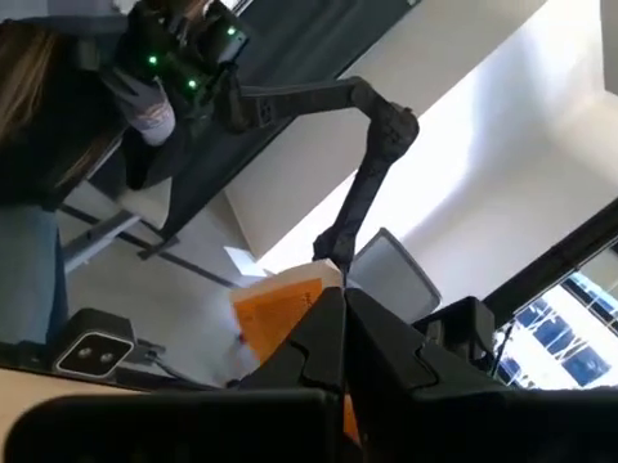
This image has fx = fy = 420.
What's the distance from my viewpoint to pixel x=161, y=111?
0.60 m.
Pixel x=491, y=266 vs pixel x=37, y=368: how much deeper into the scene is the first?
2.59 m.
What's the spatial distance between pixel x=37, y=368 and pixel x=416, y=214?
2.64 m.
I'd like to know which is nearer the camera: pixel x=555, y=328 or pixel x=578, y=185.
Pixel x=578, y=185.
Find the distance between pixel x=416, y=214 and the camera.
2.78 m.
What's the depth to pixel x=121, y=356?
0.33 m.
